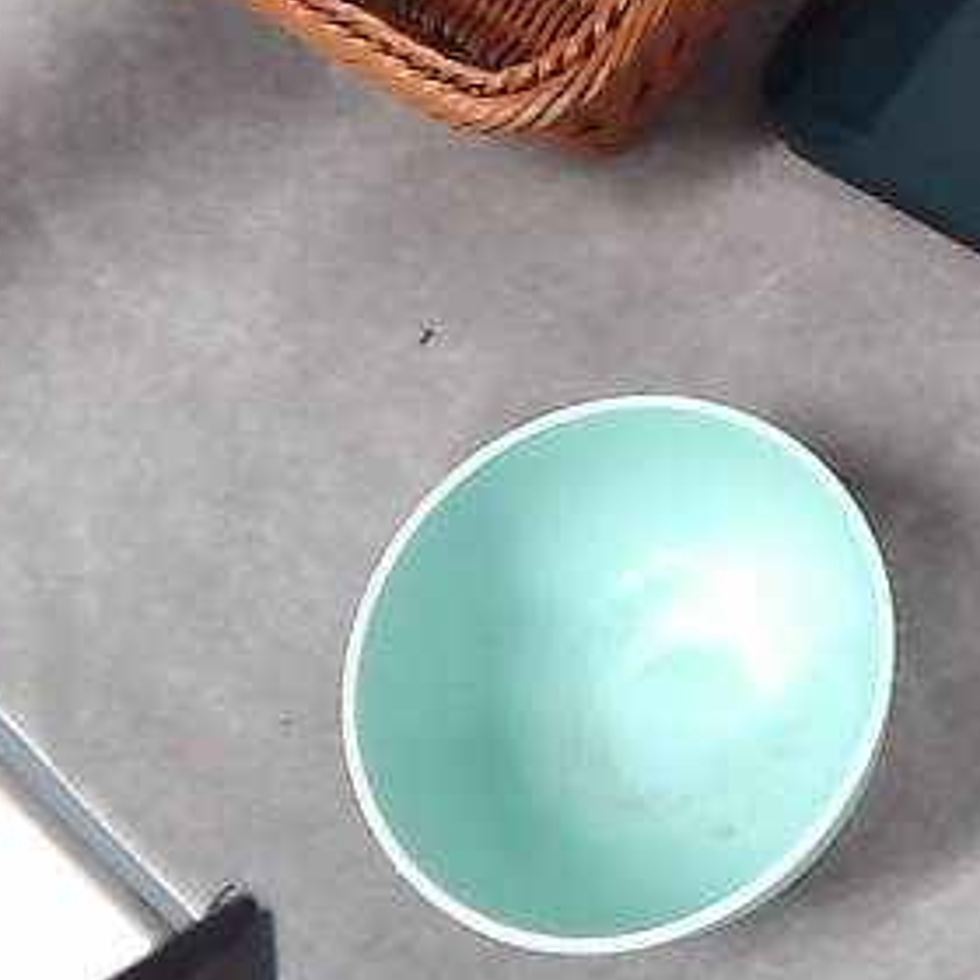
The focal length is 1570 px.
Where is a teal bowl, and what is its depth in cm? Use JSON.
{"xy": [621, 656], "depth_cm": 38.3}
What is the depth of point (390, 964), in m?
0.376
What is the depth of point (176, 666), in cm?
42.2
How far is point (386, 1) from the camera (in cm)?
47.2
